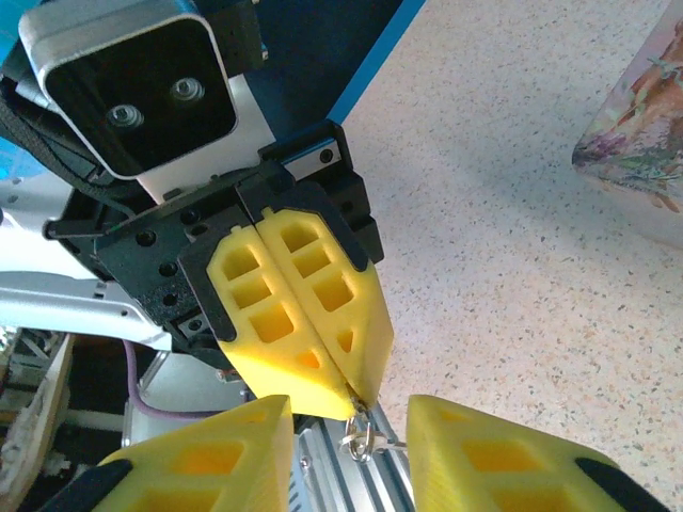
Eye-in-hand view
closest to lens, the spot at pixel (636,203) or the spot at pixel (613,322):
spot at pixel (636,203)
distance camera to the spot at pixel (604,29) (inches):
12.8
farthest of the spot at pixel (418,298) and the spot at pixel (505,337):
spot at pixel (418,298)
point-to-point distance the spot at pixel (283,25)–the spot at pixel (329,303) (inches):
23.2
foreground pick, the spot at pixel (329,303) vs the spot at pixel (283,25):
spot at pixel (329,303)
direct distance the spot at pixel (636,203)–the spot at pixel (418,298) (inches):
7.9
